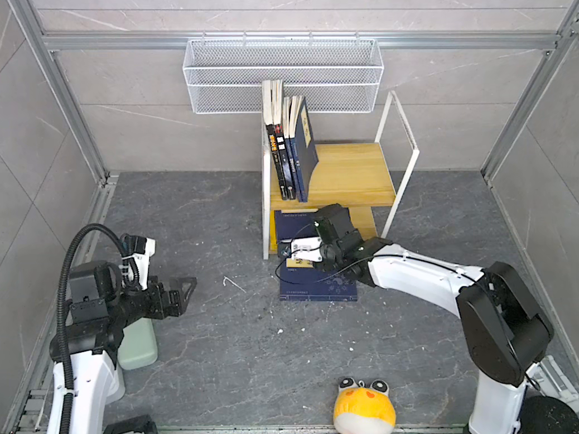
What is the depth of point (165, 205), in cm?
115.9
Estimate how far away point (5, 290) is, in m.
0.799
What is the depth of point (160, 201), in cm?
116.7
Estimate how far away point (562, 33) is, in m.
0.926
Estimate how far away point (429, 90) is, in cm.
106.3
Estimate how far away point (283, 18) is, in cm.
90.9
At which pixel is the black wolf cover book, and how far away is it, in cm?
(283, 148), 77.7 cm
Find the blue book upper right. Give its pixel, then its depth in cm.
(291, 104), 81.6 cm
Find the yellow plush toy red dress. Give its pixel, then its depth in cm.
(363, 413), 73.6 cm
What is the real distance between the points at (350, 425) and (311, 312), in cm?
26.5
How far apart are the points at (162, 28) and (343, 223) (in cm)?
61.2
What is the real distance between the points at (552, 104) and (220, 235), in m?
0.905
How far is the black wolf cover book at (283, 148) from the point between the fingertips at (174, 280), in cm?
33.4
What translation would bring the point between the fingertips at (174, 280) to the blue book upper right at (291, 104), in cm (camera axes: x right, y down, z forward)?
23.1, -35.0, 1.3
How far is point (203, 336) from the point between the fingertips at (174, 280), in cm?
18.1
